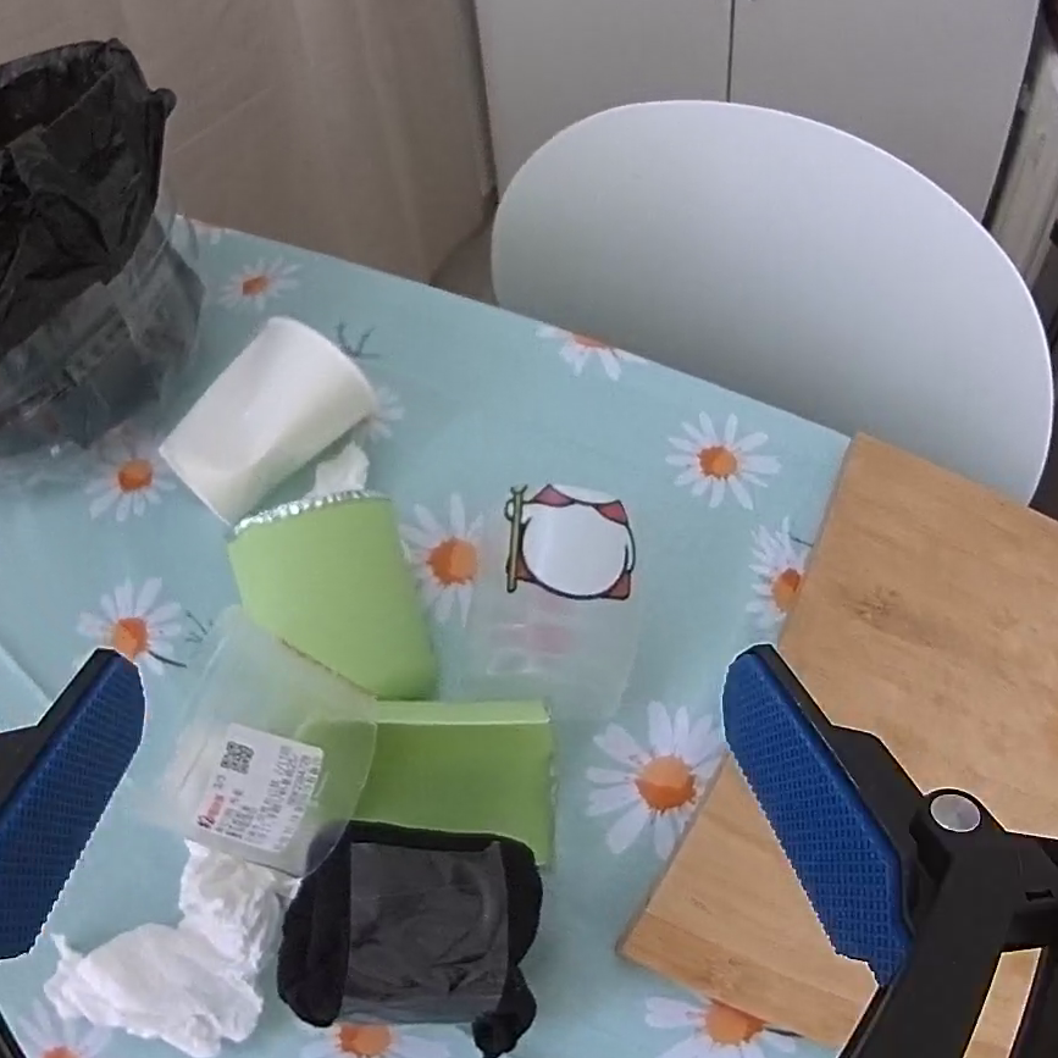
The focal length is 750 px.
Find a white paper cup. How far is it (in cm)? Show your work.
Pixel: (293, 389)
Endpoints: (194, 491), (337, 348)
Size in pixels = √((337 − 194)² + (491 − 348)²) = 202 px
Real size ≈ 9.0 cm
Depth = focal length × real size ÷ size in pixels = 750 × 9.0 ÷ 202 = 33.4 cm
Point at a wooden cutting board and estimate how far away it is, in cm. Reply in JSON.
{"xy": [1006, 653], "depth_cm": 23.4}
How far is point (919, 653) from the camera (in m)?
0.244
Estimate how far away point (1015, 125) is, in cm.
83.3
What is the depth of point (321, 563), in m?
0.279
